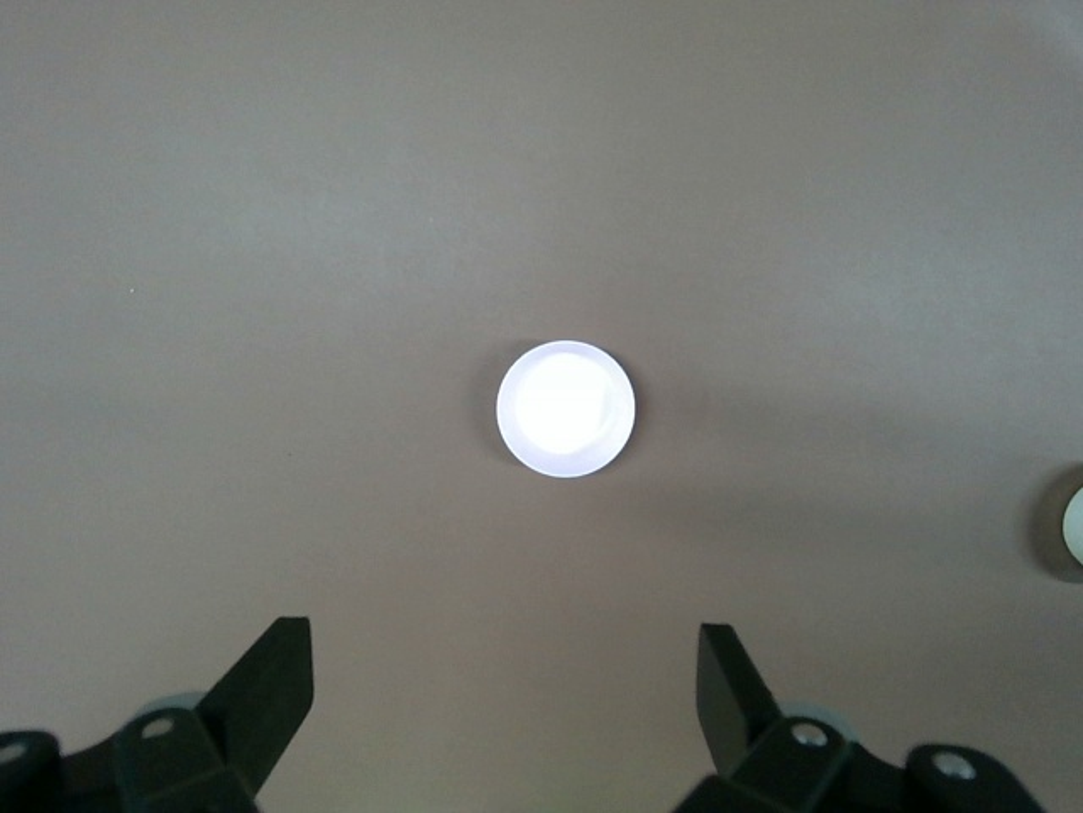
* **the pink bowl span across:** 12.7 cm.
* **the pink bowl depth (from camera):** 61.0 cm.
